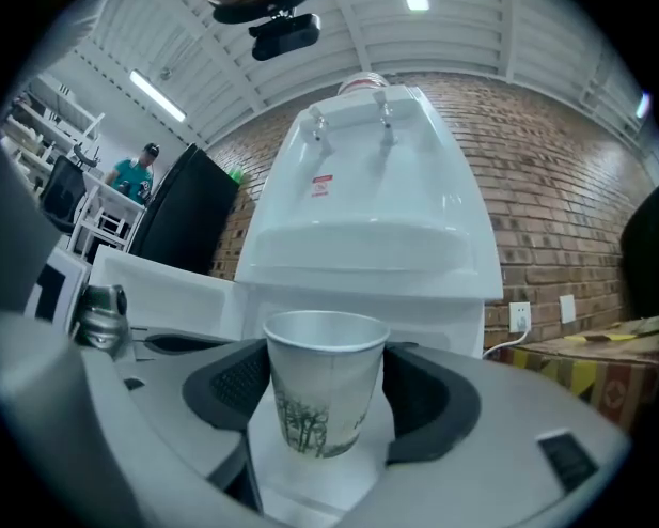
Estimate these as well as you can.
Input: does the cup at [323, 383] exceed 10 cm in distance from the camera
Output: no
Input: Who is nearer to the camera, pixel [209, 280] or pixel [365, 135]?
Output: pixel [209, 280]
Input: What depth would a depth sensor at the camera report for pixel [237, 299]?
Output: approximately 20.5 cm
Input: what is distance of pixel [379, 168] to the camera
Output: approximately 21.7 cm
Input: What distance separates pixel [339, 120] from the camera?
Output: approximately 26.7 cm
